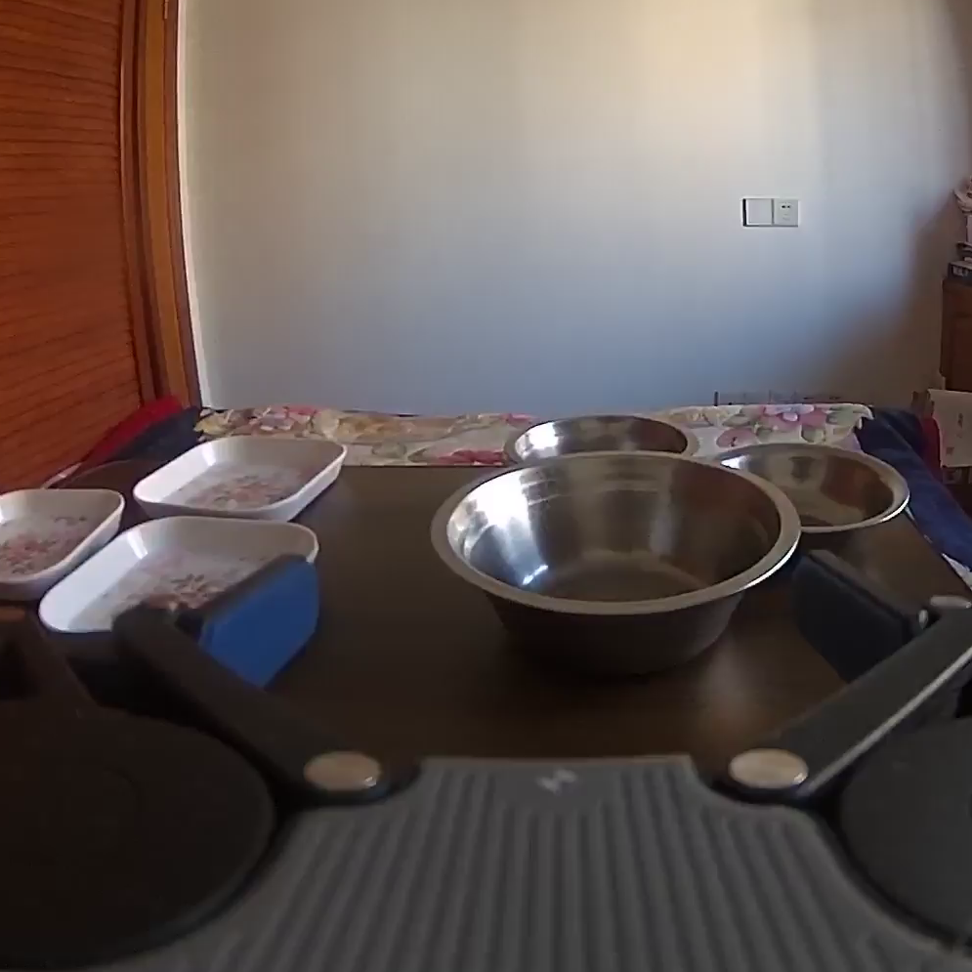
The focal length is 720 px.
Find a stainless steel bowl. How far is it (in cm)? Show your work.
Pixel: (585, 425)
Edge pixels: (507, 443), (686, 431)
Size in the image = √((686 − 507)² + (443 − 431)²) = 179 px
True size ≈ 12.6 cm
Depth = focal length × true size / size in the image = 720 × 12.6 / 179 = 50.7 cm
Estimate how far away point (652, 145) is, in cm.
208.9
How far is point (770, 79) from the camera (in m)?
2.007
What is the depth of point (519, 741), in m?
0.266
